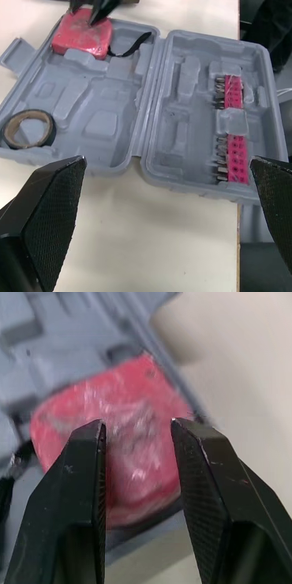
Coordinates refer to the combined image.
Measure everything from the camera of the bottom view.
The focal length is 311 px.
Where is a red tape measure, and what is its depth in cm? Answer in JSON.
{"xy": [120, 424], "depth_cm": 11.3}
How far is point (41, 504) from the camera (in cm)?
6.4
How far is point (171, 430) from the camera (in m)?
0.10
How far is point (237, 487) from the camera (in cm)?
6.4
